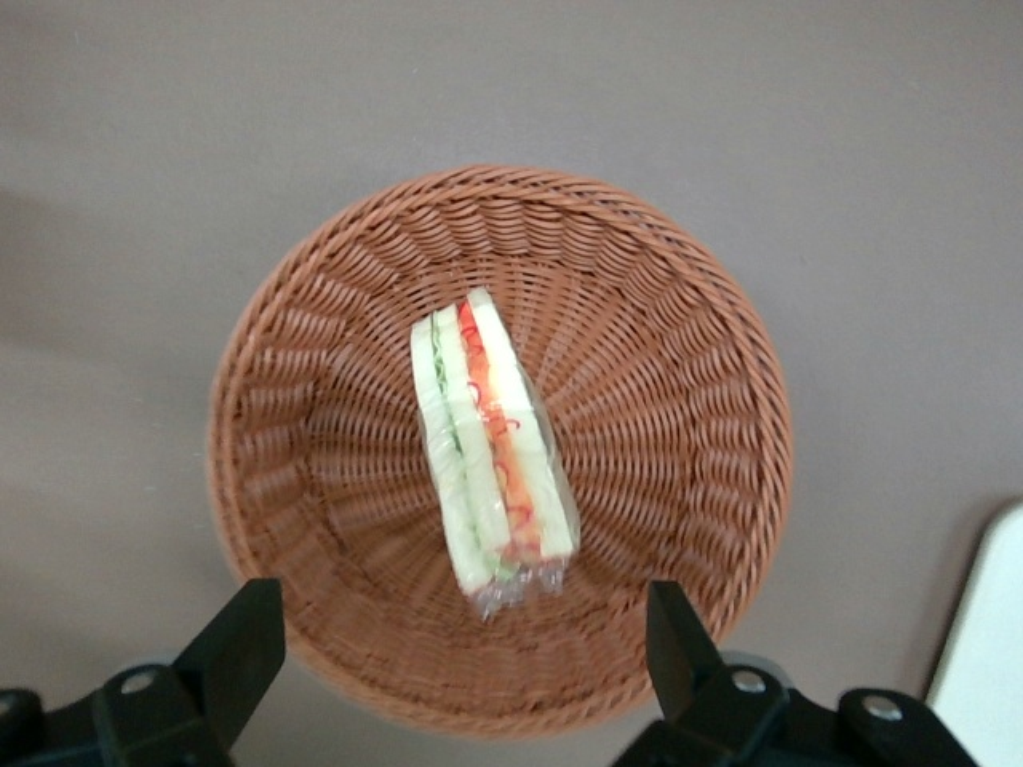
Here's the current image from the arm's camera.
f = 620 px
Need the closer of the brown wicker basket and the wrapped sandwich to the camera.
the wrapped sandwich
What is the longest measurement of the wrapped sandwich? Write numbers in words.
five inches
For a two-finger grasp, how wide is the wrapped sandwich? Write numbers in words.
two inches
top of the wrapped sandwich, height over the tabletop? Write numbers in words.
five inches
